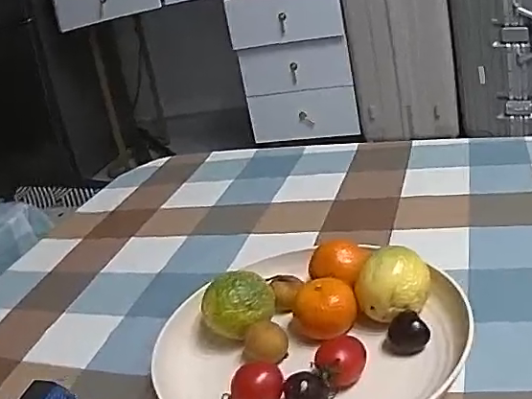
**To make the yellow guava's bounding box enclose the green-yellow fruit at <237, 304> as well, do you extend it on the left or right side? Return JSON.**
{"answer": "left"}

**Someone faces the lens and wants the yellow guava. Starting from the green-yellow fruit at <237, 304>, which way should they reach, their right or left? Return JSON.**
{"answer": "left"}

